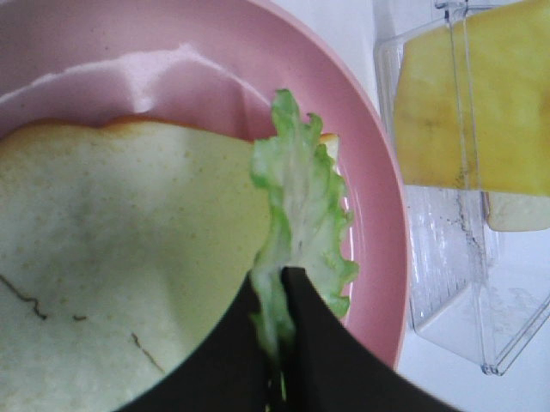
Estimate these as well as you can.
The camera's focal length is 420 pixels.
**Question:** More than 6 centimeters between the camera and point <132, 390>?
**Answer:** yes

